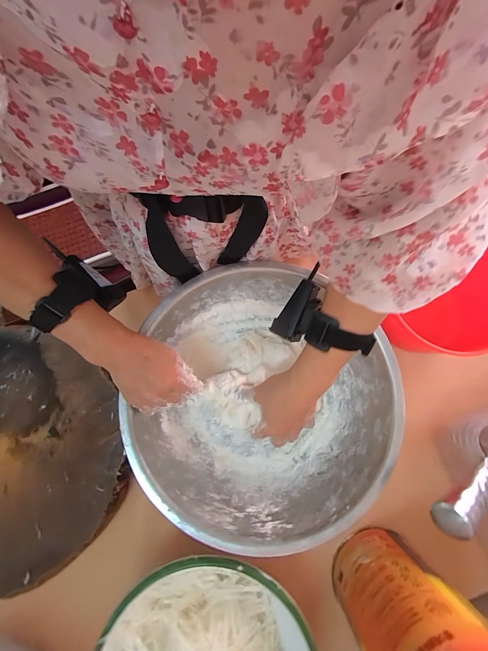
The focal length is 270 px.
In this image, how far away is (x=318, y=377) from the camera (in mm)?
283

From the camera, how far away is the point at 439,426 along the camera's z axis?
16.03 inches

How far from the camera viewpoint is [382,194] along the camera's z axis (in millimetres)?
201

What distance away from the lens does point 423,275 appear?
22.0 centimetres

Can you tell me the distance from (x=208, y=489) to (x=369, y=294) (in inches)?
12.62

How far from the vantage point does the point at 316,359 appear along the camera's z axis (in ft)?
0.91

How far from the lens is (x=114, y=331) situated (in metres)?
0.29

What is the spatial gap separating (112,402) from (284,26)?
42.7cm

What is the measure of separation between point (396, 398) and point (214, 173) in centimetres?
32.2

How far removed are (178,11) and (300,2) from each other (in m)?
0.05

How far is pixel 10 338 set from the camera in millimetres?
417

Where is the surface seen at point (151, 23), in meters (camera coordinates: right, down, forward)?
(-0.041, -0.134, 0.119)

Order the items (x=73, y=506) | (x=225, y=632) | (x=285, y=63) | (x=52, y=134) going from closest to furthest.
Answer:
(x=285, y=63), (x=52, y=134), (x=225, y=632), (x=73, y=506)

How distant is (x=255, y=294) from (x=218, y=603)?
15.25 inches

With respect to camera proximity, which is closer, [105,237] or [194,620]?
[194,620]

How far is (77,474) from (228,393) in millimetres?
244

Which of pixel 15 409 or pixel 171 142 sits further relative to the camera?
pixel 15 409

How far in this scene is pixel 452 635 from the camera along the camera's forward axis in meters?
0.23

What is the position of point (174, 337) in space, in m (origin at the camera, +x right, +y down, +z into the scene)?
(-0.104, 0.019, 0.406)

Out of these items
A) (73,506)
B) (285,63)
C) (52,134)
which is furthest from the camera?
(73,506)

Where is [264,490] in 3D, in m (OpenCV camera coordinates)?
(0.029, 0.233, 0.382)

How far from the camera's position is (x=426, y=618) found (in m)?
0.24

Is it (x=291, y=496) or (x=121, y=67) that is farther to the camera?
(x=291, y=496)
